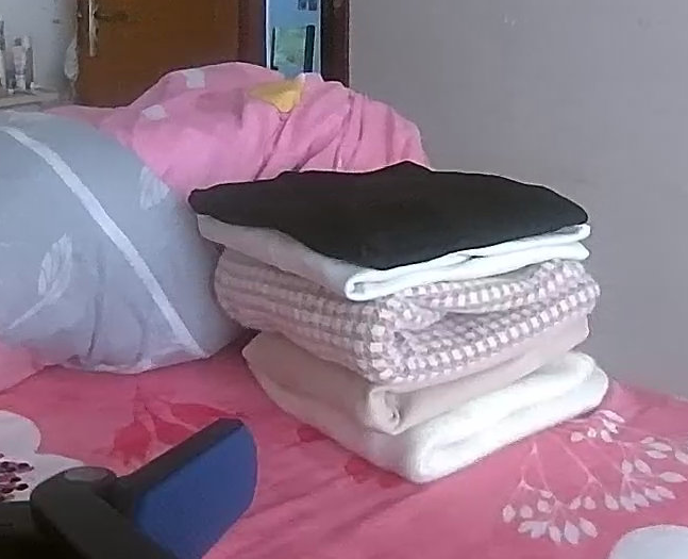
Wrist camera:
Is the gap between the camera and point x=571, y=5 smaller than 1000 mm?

nope

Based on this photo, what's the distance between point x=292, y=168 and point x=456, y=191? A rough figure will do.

approximately 290 mm

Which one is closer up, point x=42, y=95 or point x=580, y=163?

point x=580, y=163

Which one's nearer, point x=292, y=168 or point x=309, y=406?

point x=309, y=406

